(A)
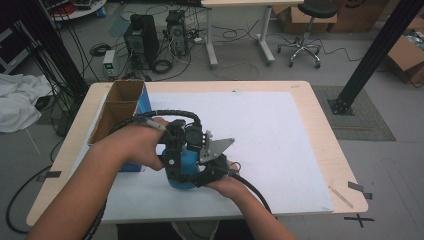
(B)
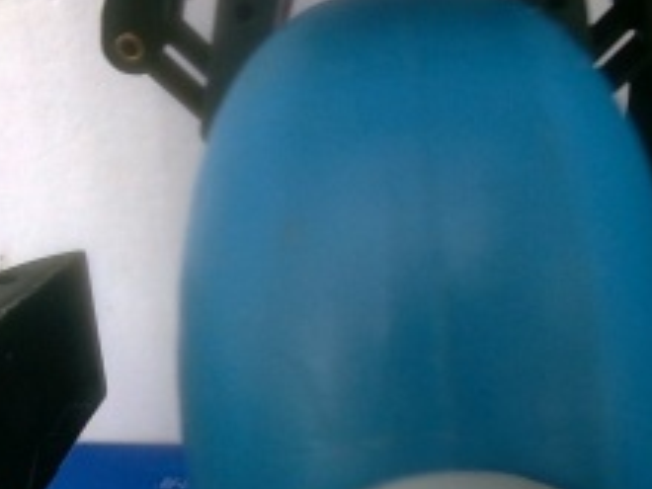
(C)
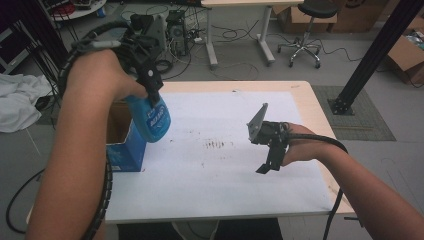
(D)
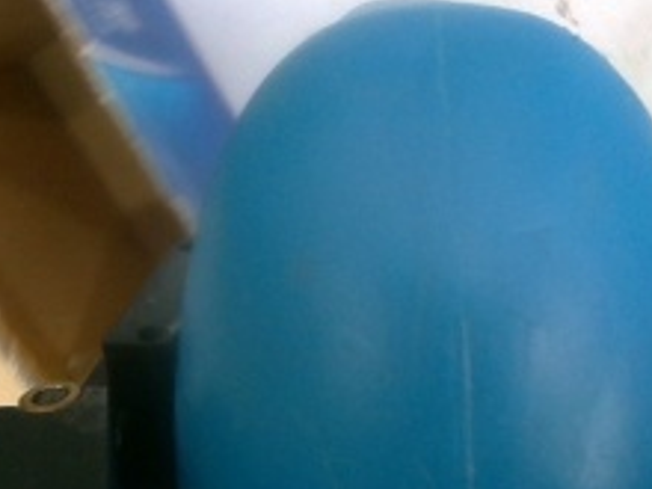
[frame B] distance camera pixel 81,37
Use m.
approx. 0.244 m
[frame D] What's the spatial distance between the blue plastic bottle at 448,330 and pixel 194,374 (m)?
approx. 0.028 m
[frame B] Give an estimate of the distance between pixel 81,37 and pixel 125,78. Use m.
approx. 0.021 m
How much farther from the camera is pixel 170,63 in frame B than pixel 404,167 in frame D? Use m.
0.056 m
